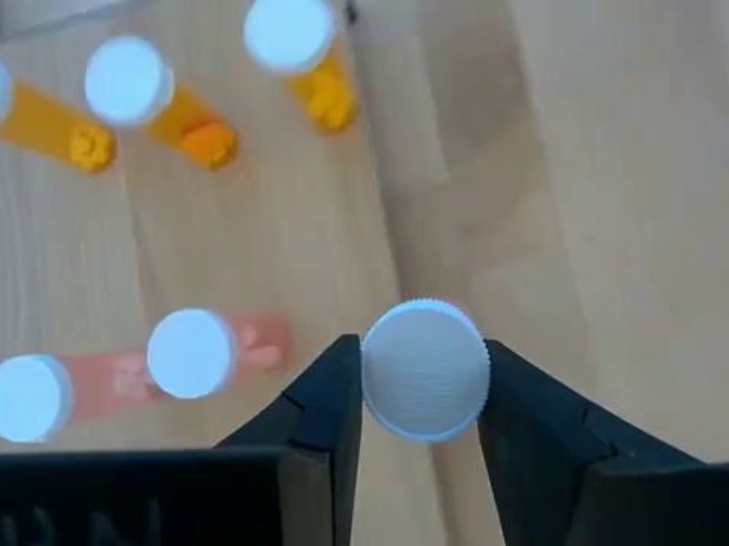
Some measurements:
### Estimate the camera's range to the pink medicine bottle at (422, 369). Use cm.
~10.0 cm

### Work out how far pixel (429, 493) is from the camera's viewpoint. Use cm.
~19.5 cm

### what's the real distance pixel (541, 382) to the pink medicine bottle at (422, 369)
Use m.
~0.027 m

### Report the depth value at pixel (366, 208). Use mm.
~206 mm

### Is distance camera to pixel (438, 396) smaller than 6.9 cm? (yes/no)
No

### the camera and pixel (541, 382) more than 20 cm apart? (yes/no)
No

